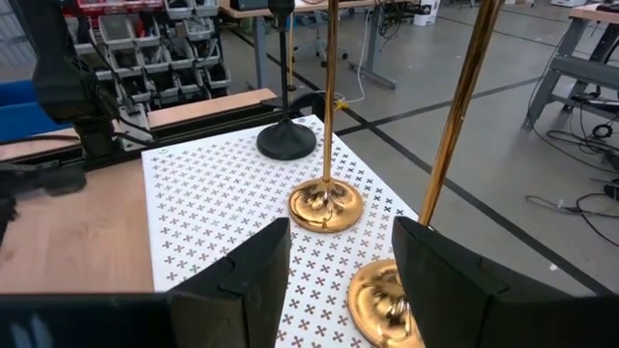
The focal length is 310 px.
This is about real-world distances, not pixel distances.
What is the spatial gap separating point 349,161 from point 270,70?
3.023m

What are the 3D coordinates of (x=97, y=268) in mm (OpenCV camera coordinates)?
(-269, 117, 391)

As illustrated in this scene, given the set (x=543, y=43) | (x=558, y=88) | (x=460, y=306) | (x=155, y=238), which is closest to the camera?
(x=460, y=306)

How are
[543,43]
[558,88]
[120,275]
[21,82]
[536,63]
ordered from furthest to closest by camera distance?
[543,43], [536,63], [558,88], [21,82], [120,275]

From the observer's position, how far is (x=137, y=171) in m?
0.546

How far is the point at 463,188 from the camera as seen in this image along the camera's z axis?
1.834 m

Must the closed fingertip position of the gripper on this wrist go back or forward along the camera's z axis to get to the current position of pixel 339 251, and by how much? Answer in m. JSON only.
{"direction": "forward", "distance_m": 0.140}

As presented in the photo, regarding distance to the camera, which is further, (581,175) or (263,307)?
(581,175)

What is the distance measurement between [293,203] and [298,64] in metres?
3.437

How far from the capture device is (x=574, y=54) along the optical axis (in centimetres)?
230.9

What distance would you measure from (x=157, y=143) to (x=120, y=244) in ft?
0.740

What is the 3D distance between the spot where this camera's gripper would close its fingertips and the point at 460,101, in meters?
0.066

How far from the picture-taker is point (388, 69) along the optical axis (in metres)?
3.369

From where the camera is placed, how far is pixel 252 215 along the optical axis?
28.1 cm

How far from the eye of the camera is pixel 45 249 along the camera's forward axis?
0.412m

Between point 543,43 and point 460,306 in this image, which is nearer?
point 460,306

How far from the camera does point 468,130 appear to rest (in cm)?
238.4

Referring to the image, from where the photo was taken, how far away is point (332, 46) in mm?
200

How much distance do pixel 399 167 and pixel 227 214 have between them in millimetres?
1831

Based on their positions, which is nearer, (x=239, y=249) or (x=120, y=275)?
(x=239, y=249)

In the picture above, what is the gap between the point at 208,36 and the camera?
201.6 cm

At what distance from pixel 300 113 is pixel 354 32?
3.831 meters

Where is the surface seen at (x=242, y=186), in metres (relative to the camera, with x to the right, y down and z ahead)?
(-0.068, 0.011, 0.311)

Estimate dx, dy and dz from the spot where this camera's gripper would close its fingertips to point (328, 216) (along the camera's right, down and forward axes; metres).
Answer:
(0.004, 0.016, 0.157)

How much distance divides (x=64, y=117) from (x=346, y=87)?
2741 mm

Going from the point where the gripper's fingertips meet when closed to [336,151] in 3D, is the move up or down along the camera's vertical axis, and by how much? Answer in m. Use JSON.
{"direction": "up", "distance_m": 0.046}

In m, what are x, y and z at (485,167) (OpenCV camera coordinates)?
(1.122, -0.050, 2.002)
